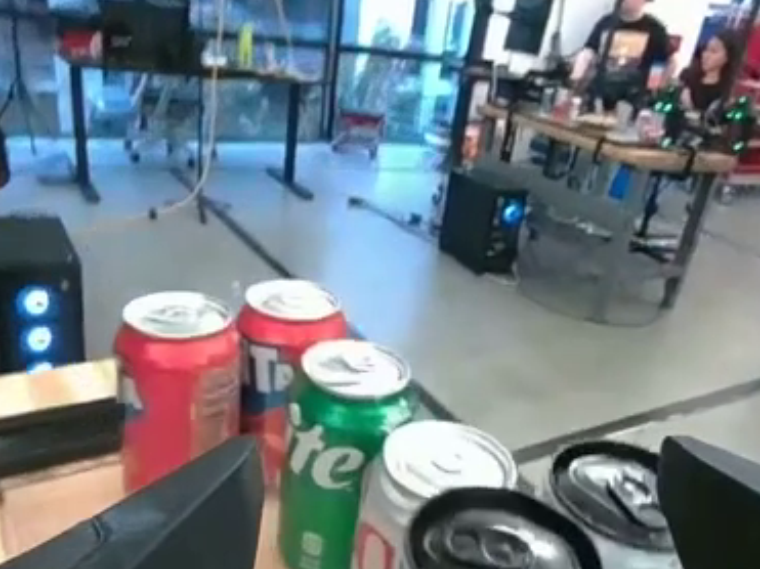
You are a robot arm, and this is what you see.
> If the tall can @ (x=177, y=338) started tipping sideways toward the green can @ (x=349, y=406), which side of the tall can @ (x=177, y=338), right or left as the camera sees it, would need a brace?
right
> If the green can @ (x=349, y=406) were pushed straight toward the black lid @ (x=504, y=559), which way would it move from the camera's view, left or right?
right
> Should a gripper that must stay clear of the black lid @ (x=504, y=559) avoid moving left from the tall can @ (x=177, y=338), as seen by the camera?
no
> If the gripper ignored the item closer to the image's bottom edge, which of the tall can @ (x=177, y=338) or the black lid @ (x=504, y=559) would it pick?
the tall can
